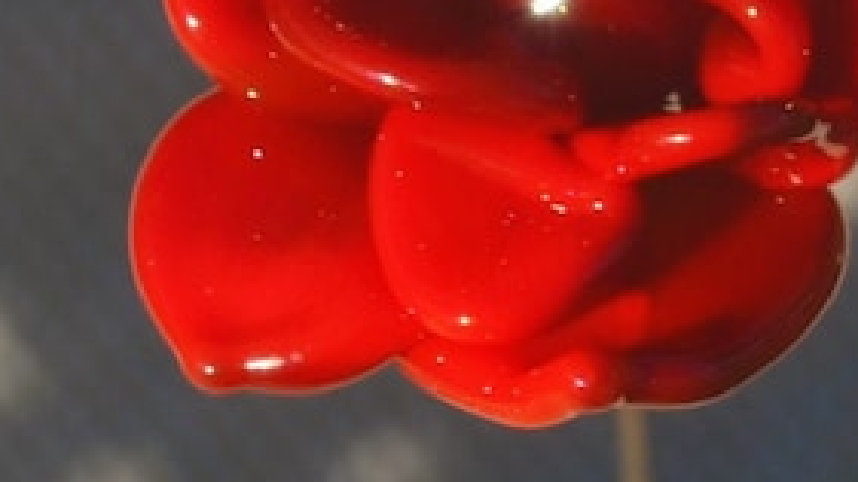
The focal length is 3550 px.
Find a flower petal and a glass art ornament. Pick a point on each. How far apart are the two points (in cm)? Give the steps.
Flower petal: pixel (664, 309), depth ≈ 14.0 cm
Glass art ornament: pixel (545, 19), depth ≈ 14.3 cm
Offset across the image ≈ 1.2 cm
Depth offset = 14.3 - 14.0 = 0.3 cm
Distance = √(offset across the image² + depth offset²) = √(1.2² + 0.3²) = 1.2 cm
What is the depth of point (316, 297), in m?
0.14
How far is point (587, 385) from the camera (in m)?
0.13
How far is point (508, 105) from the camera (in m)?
0.14
